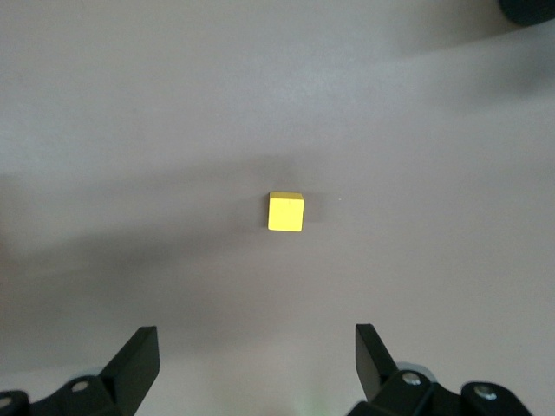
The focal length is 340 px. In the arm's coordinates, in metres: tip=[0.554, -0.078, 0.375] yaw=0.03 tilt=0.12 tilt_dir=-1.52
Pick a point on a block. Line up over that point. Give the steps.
Block: at (284, 212)
Spot straight below the gripper: (269, 191)
Error right in the picture ≈ 0.023 m
Error up in the picture ≈ -0.026 m
Picture right, in the arm's axes = (cos(yaw), sin(yaw)) = (cos(0.03), sin(0.03)) = (1.000, 0.030)
Picture up, in the arm's axes = (-sin(yaw), cos(yaw)) = (-0.030, 1.000)
Move = error right · picture right + error up · picture up = 0.023 · (1.000, 0.030) + (-0.026) · (-0.030, 1.000) = (0.024, -0.025) m
Target = tip + move = (0.554, -0.078) + (0.024, -0.025) = (0.578, -0.103) m
Length of the move = √(0.024² + (-0.025)²) = 0.035 m
Already lined up (within 0.02 m)? 0.035 ≥ 0.02, so no
